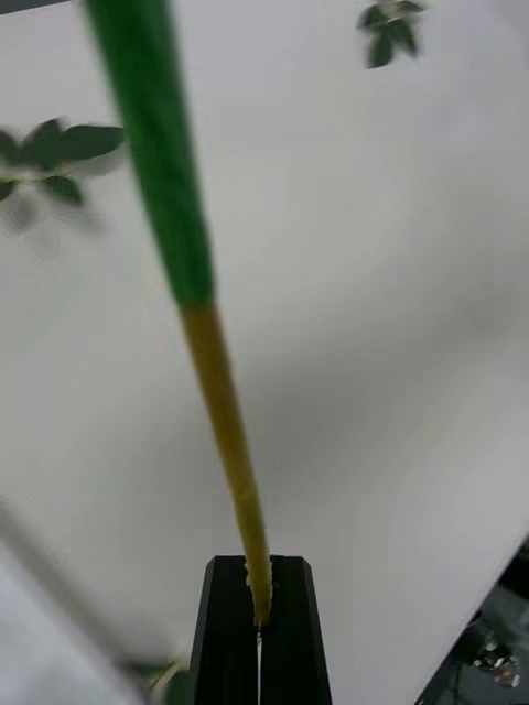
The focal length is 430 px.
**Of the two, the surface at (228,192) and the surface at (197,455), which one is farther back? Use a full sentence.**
Comparing how far the surface at (228,192) and the surface at (197,455) are from the camera, the farther is the surface at (228,192).

